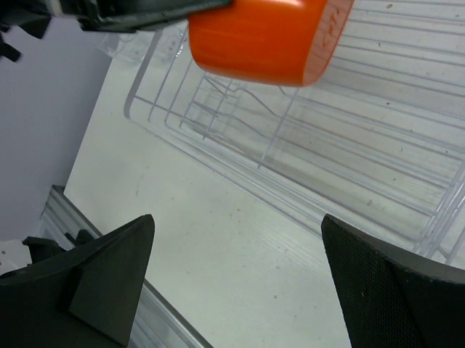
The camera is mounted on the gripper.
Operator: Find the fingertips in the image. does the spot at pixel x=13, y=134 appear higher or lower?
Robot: Higher.
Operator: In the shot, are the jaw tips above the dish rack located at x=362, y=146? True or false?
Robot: False.
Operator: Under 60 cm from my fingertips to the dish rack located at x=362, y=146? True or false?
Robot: True.
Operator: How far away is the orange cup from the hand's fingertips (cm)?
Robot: 9.7 cm.
